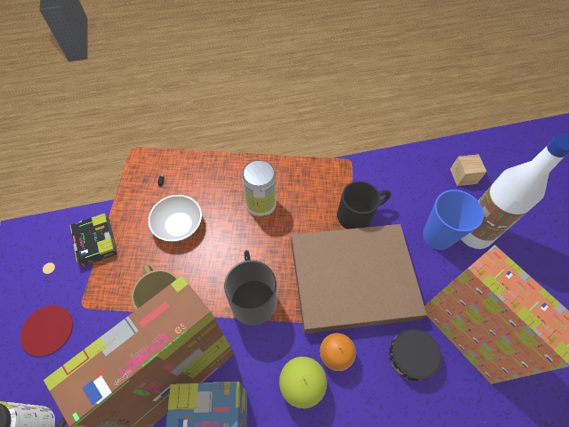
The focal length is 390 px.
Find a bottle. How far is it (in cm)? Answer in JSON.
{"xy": [516, 193], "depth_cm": 66.0}
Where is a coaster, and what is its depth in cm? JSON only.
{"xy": [46, 330], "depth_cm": 72.8}
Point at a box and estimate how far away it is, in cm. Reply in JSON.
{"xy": [502, 319], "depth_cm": 56.9}
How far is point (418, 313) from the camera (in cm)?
72.1
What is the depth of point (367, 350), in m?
0.722
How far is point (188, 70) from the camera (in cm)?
196.5
